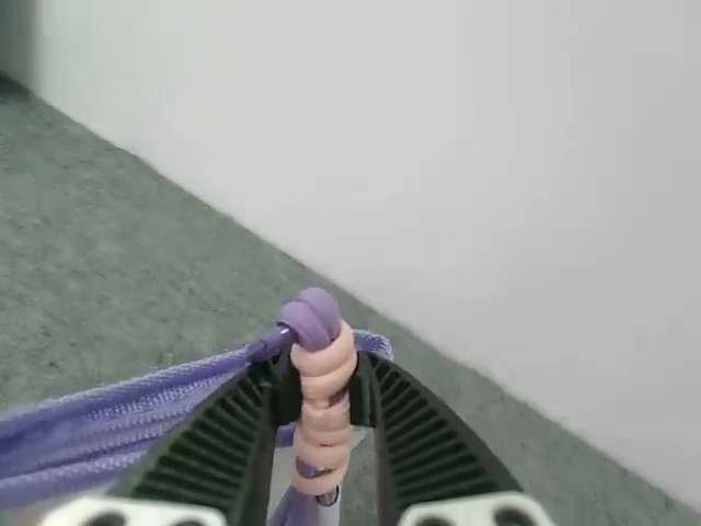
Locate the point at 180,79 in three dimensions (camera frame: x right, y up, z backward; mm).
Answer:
(-165, 167, -450)

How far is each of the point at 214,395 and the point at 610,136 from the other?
1.175ft

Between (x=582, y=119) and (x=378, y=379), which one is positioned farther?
(x=582, y=119)

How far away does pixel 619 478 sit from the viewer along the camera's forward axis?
0.490 meters

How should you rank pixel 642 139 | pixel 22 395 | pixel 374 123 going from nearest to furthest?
1. pixel 22 395
2. pixel 642 139
3. pixel 374 123

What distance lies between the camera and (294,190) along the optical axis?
0.475 metres

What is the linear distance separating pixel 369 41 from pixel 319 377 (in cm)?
33.5

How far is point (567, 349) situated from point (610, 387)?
0.059 metres

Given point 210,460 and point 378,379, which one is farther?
point 378,379

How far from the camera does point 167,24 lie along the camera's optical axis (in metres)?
0.426

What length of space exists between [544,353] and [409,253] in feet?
0.540

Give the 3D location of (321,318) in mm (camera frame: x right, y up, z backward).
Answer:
(-9, -12, -110)

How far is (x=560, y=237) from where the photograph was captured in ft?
1.363

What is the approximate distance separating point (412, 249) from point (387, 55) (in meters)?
0.172

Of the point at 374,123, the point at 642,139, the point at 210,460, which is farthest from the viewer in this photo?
the point at 374,123

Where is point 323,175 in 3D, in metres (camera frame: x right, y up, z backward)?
(-0.035, 0.081, -0.456)

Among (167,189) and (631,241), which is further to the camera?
(167,189)

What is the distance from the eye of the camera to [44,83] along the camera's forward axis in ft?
1.644

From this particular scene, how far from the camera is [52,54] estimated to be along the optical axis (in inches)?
18.83

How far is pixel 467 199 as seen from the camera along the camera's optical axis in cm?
42.4

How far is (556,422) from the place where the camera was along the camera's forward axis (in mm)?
511

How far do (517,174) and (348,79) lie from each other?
0.157 m

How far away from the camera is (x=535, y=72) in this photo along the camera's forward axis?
35.7 centimetres
